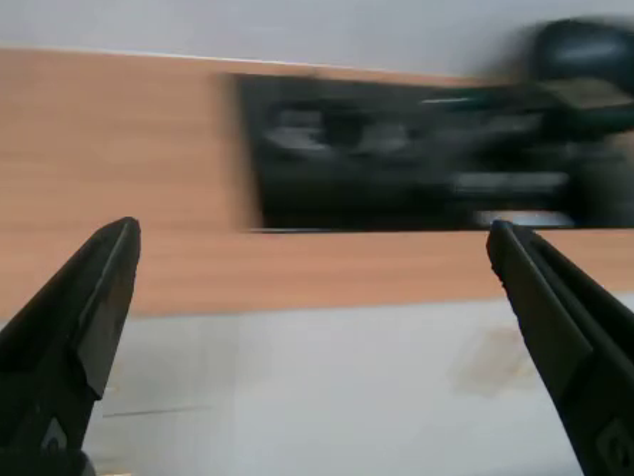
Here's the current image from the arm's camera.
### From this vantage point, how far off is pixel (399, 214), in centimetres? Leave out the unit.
58.7

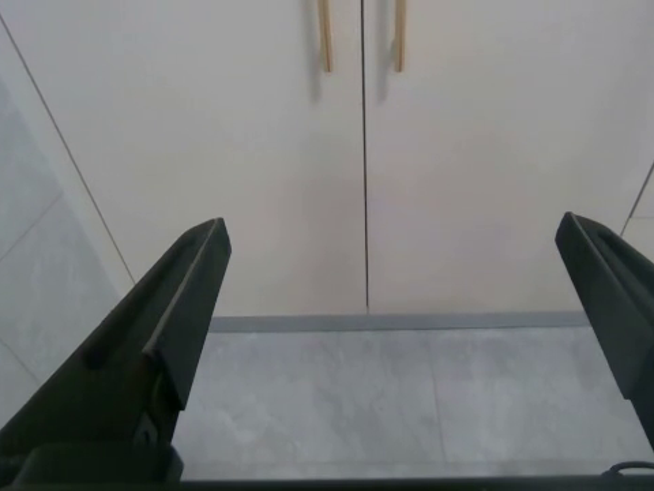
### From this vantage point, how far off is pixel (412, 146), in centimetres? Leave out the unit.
59.8

